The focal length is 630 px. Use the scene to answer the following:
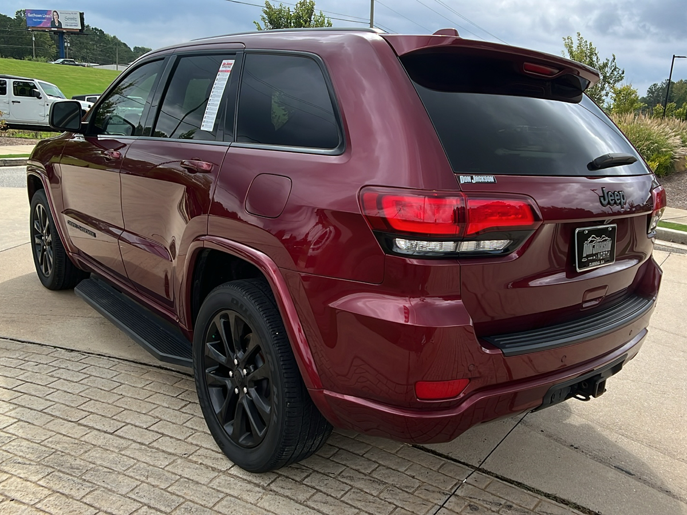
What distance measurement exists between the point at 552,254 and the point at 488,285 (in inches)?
13.1

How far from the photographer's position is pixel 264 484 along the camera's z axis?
8.69 ft

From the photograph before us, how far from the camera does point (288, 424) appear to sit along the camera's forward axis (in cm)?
243

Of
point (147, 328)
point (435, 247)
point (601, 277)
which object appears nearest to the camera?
point (435, 247)

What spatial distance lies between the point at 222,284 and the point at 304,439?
0.80 m

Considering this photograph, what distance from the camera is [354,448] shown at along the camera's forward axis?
9.69 feet

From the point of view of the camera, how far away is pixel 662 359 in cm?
420

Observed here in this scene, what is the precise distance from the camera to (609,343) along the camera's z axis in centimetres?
251

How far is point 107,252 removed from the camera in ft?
12.9

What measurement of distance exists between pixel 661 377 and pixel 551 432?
1.20 meters

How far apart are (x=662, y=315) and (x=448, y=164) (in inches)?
151

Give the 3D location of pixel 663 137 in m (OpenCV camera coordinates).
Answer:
(6.89, -2.59, 13.28)

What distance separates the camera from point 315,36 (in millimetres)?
2641

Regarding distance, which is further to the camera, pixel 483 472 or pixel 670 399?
pixel 670 399

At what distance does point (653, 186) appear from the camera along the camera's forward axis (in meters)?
2.81

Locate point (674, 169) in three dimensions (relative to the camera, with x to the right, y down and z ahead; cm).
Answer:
(680, -181, 1267)

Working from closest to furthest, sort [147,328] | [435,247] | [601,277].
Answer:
1. [435,247]
2. [601,277]
3. [147,328]

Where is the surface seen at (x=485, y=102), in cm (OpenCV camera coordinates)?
(55, -60, 240)

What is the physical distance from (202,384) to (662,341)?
338cm

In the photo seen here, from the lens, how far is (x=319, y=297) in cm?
221

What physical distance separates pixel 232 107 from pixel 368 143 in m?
0.96

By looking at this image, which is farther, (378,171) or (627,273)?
(627,273)

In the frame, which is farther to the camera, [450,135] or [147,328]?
[147,328]
